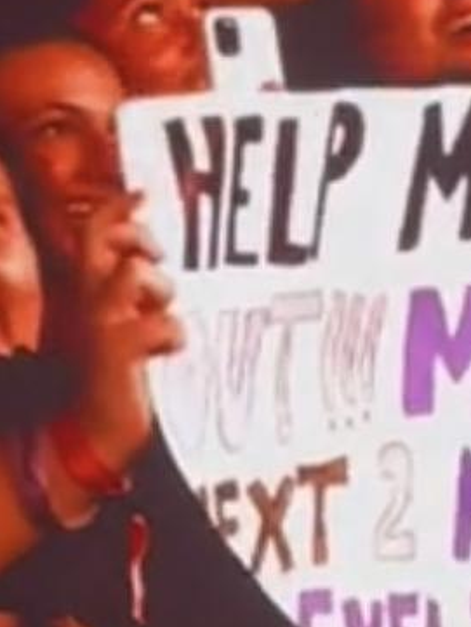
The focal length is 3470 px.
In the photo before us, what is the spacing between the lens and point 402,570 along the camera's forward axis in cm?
226

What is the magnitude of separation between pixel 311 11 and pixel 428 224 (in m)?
0.17

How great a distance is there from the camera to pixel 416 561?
2.27m

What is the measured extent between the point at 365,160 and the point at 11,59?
277 mm

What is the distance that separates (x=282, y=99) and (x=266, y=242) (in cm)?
9

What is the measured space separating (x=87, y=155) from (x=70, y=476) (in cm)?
20

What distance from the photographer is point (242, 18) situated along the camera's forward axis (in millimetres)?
2160

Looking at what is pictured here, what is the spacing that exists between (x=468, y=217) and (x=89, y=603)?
394 millimetres

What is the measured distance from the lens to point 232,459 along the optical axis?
2.16 metres

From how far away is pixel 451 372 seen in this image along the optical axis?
2283mm

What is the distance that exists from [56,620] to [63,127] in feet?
0.97

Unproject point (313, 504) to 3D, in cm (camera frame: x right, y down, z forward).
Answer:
(5, 12, 220)

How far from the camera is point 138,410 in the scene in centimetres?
211

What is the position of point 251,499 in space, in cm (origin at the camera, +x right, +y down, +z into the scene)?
(1, 12, 217)

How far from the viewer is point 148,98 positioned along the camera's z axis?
2.12 metres

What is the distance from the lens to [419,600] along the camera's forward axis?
2.27 m

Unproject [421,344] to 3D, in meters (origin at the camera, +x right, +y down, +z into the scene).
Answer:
(0.12, 0.02, 2.27)

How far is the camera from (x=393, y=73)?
224cm
